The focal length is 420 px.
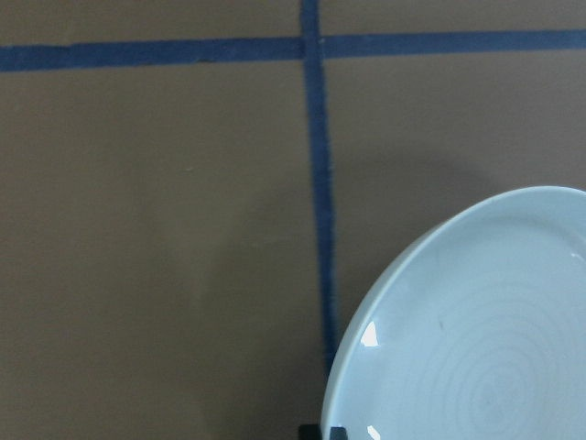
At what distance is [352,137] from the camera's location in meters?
0.19

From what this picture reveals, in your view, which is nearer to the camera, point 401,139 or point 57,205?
point 57,205

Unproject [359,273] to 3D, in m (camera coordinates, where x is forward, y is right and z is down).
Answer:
(0.195, 0.030, 0.024)

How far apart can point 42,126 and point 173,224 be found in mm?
62

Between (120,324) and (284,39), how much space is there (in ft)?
0.45

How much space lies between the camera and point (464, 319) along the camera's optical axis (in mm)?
186

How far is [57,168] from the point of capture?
0.17m

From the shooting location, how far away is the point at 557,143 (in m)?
0.21

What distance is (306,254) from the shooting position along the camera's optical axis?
189 mm

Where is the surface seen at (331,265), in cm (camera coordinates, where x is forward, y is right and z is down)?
(19.2, 1.8, 2.0)

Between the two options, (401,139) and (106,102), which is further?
(401,139)

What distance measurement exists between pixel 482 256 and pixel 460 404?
6.7cm

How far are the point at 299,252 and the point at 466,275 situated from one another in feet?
0.24

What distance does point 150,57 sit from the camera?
0.17 metres

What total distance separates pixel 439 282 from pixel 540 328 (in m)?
0.06

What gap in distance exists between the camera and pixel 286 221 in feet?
0.61

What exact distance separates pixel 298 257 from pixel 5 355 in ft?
0.40

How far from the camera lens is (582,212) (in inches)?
7.29

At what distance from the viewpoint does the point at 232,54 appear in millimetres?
177

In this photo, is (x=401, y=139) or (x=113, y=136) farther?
(x=401, y=139)

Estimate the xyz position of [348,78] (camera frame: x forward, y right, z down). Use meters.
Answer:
(0.188, 0.025, -0.063)
